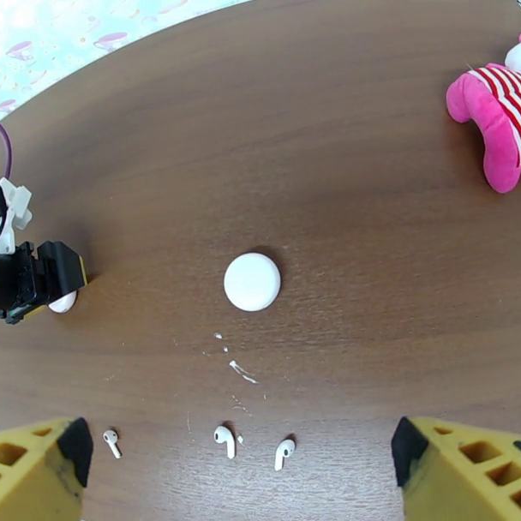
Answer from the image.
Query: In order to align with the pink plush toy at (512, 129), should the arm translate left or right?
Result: Right
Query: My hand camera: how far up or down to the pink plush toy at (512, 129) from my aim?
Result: Up: 8.3cm
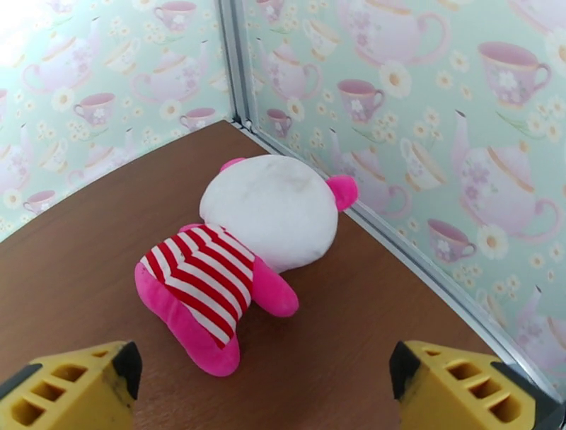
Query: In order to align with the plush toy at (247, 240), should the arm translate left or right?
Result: Left
